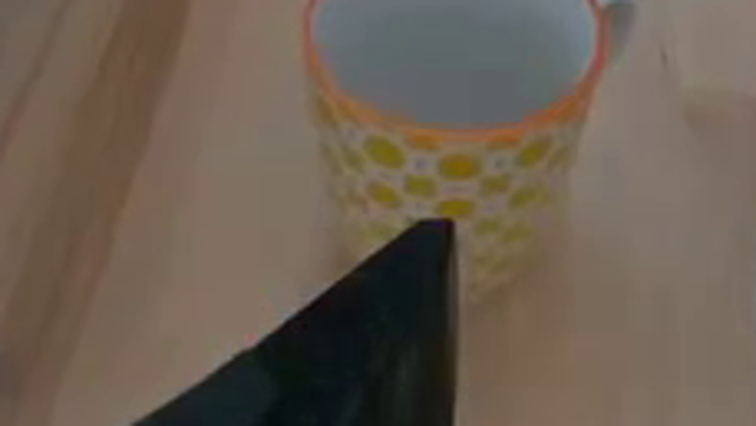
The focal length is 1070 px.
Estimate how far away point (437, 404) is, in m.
0.091
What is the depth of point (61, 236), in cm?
36.3
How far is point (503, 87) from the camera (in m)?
0.340
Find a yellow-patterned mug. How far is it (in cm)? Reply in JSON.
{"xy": [467, 34], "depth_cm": 33.7}
